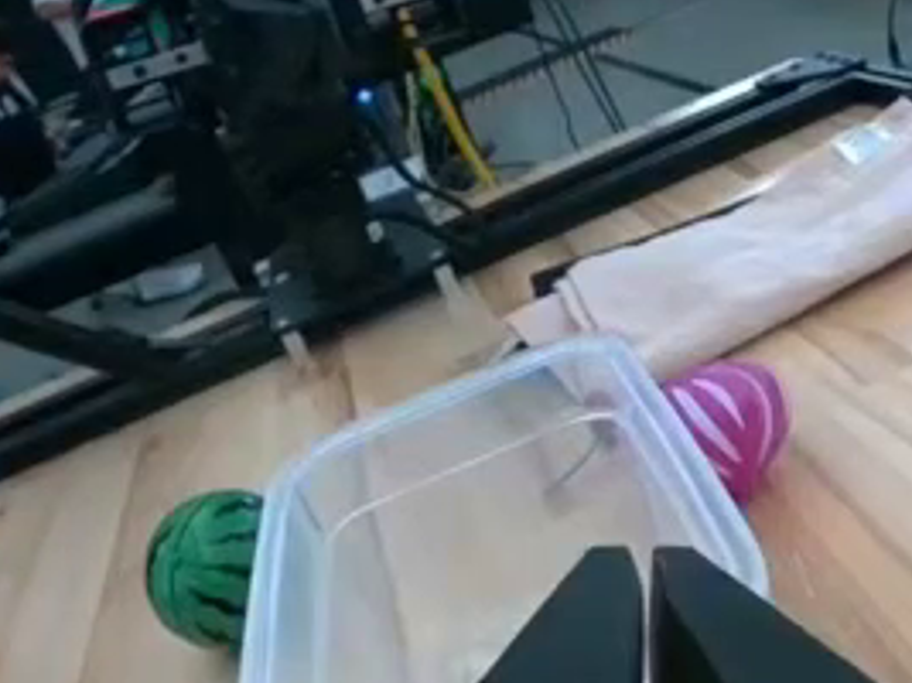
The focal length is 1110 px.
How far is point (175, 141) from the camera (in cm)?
108.6
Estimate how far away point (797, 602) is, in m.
0.34
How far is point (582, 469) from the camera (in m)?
0.37
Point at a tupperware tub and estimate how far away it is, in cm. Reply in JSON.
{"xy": [438, 510], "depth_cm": 37.4}
